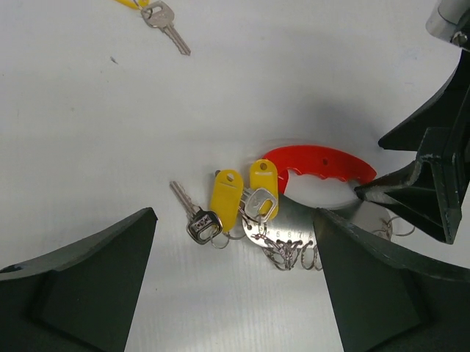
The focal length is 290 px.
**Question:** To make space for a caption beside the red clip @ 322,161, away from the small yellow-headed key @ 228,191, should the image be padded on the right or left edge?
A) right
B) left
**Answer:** A)

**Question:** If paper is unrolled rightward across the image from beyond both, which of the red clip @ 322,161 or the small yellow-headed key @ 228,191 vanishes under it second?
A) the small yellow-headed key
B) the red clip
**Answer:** B)

